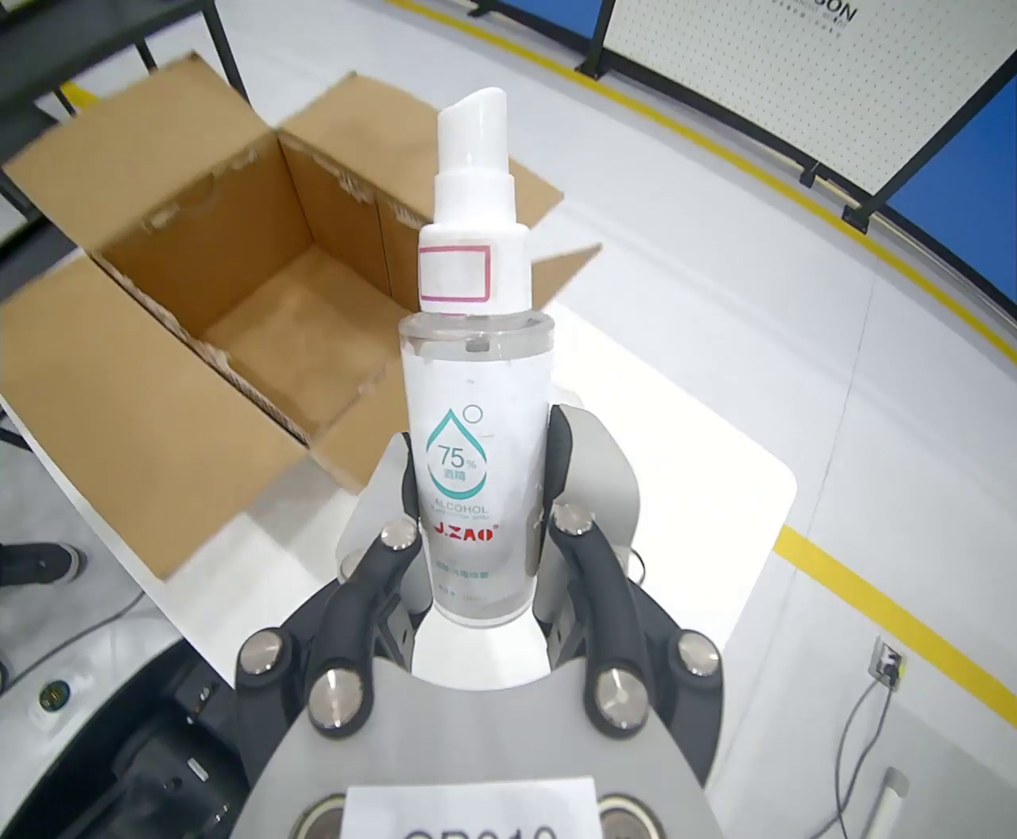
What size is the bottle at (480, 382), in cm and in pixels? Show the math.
True size ~ 14.2 cm
Endpoints: (458, 102), (500, 623)
Apparent size = sqrt((500 - 458)**2 + (623 - 102)**2) = 523 px
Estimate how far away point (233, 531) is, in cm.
39.8
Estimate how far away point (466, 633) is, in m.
0.388
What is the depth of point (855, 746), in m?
0.872
